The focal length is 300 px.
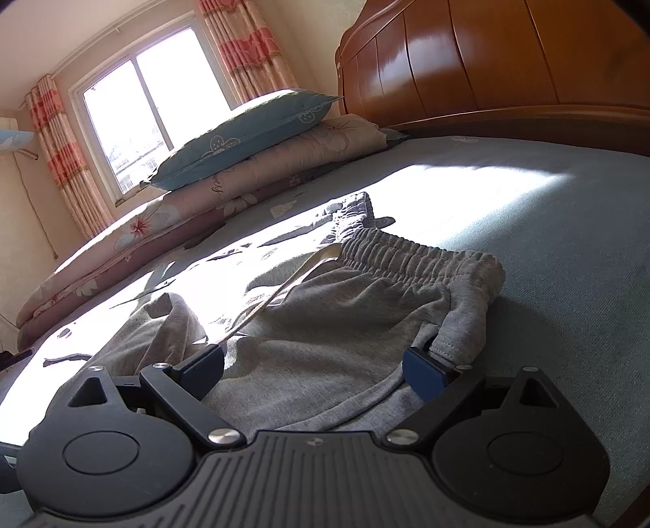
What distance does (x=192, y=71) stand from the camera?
2.088m

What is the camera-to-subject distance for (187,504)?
37mm

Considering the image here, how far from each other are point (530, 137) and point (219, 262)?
0.639m

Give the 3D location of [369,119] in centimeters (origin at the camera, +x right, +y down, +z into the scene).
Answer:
(24.9, -72.0, 121.6)

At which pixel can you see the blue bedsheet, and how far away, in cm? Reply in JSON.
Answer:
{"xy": [548, 227], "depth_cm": 20.3}

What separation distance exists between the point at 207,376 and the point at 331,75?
2249 mm

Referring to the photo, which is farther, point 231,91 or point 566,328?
point 231,91

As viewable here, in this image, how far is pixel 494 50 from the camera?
41.1 centimetres

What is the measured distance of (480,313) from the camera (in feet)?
0.450

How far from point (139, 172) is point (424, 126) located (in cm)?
253.1

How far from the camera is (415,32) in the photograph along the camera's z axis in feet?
2.118

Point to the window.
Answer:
(154, 97)

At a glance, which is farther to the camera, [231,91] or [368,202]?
[231,91]

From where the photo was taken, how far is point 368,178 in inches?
24.96

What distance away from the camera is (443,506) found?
37 millimetres

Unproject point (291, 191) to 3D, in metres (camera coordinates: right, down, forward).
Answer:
(-0.071, -0.262, 0.887)

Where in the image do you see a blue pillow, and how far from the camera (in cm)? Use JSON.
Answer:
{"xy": [243, 134], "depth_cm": 88.3}

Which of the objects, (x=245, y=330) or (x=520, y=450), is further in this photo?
(x=245, y=330)

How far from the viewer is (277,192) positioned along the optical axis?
97.4 centimetres

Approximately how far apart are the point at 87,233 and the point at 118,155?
777 millimetres
